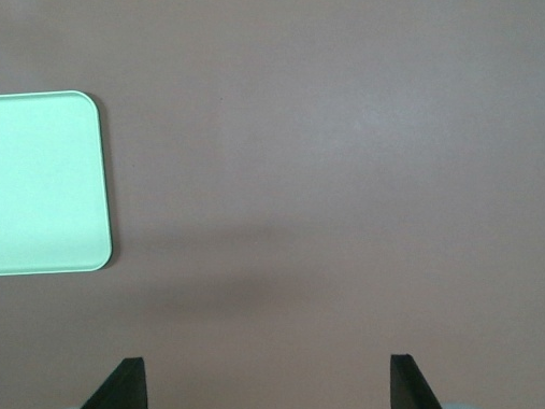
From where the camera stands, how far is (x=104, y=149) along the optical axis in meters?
0.63

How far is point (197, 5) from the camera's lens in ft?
1.96

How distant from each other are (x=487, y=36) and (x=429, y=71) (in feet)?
0.31

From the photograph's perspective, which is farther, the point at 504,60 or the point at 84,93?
the point at 84,93

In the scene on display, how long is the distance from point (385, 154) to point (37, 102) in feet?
1.69

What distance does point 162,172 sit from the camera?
62.4 centimetres

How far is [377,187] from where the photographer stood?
60.0 cm

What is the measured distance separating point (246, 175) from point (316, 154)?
107mm

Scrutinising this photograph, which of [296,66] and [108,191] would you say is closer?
[296,66]

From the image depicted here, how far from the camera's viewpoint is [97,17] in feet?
2.00

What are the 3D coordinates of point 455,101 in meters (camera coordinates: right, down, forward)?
(0.261, -0.147, 0.580)

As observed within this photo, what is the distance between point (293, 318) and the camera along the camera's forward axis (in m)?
0.63

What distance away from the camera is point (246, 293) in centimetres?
63.1

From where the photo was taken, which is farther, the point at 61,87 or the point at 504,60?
the point at 61,87

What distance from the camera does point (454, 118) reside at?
583 millimetres

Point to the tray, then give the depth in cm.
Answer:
(25, 182), 63.9 cm

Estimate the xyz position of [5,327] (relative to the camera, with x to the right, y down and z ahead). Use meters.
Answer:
(-0.416, 0.193, 0.666)

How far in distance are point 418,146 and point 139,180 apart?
41.2 centimetres
